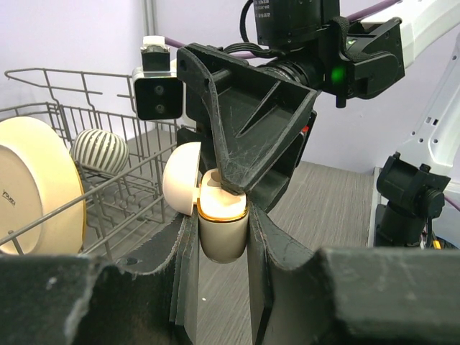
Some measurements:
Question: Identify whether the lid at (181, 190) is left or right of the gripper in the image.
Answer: Left.

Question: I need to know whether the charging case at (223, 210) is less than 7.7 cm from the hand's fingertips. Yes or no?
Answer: Yes.

